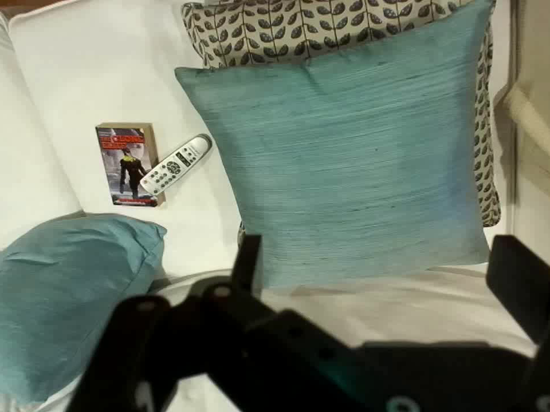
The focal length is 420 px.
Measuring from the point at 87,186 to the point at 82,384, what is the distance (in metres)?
0.953

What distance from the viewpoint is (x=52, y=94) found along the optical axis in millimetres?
876

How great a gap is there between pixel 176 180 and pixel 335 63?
0.483 m

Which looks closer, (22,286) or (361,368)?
(361,368)

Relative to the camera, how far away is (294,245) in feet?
1.950

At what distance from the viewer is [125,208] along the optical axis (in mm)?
955

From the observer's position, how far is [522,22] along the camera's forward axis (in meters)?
0.645

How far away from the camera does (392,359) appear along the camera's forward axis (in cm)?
9.1

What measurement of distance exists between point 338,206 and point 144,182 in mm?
480

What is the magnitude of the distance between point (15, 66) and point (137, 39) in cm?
29.6

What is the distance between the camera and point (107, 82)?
836 millimetres

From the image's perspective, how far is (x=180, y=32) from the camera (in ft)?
2.505

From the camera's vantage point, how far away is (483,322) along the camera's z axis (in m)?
0.705

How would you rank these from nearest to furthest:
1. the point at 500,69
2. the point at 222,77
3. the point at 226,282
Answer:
the point at 226,282, the point at 222,77, the point at 500,69

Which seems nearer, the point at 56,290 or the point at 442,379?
the point at 442,379

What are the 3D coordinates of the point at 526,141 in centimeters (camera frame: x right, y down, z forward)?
(42.2, -10.9, 68.9)

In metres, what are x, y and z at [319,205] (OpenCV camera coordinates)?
(0.059, 0.000, 0.546)

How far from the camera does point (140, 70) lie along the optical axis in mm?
810

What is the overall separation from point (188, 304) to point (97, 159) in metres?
0.882

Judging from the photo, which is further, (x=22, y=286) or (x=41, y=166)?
(x=41, y=166)

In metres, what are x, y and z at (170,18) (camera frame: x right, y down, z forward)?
(-0.185, -0.333, 0.757)

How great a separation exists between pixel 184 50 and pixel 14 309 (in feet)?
1.841

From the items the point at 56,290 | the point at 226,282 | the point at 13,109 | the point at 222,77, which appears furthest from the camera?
the point at 13,109
